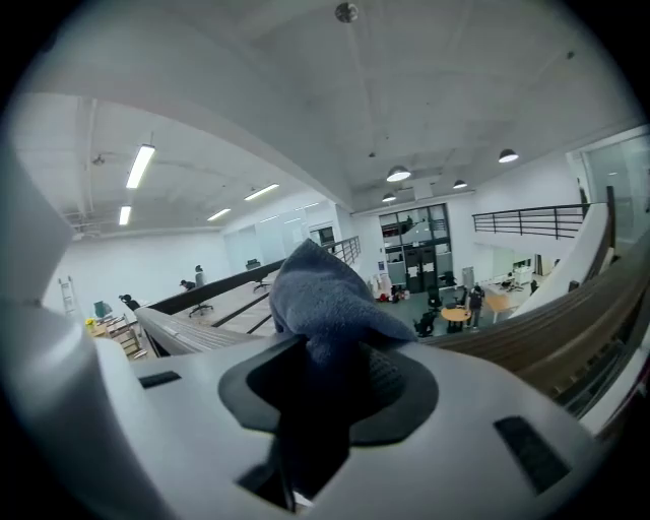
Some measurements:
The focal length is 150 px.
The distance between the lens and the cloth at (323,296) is 3.8 in.
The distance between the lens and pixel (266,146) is 54.4 in.
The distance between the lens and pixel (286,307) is 4.0 in.
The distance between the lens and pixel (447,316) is 161.3 in.
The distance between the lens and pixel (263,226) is 232.2 in.
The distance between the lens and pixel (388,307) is 276.6 in.
